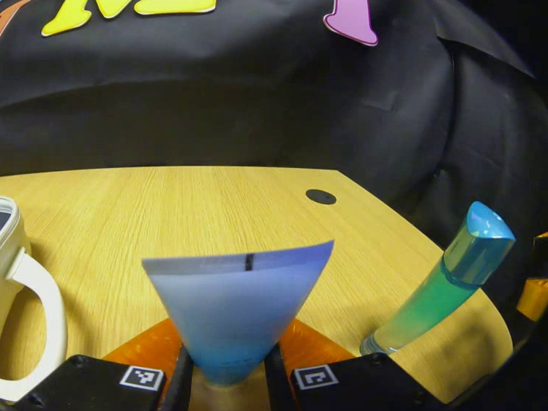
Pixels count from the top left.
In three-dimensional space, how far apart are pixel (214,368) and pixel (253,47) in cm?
Approximately 45.9 cm.

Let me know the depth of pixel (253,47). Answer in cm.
Somewhere near 31.1 cm.

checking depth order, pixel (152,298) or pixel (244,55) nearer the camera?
Closer: pixel (152,298)

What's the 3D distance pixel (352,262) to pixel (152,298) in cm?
Straight line: 18.6 cm.

